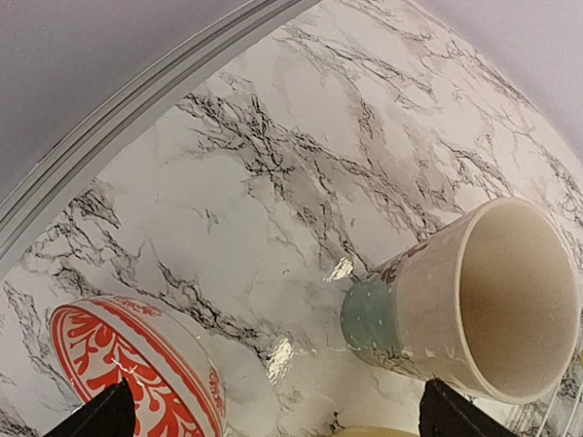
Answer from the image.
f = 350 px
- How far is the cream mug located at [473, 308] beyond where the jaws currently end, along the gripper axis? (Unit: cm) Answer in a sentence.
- Only counting the approach direction, the cream mug located at [473, 308] is forward of the fingertip plane by 10 cm.
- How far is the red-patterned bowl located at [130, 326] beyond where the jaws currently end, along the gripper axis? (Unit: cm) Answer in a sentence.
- Only counting the approach direction, the red-patterned bowl located at [130, 326] is forward of the fingertip plane by 4 cm.
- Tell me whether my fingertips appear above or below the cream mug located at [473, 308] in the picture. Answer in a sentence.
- The fingertips appear below the cream mug located at [473, 308] in the picture.
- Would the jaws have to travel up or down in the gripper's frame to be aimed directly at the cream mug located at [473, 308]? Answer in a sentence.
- For pointing at the cream mug located at [473, 308], the required vertical shift in gripper coordinates is down.
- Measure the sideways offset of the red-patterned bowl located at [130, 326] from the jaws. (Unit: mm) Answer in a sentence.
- The side offset from the fingertips to the red-patterned bowl located at [130, 326] works out to 59 mm to the left.
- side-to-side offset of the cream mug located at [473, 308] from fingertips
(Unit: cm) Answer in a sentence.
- The sideways correction needed to align the end effector with the cream mug located at [473, 308] is 13 cm to the right.
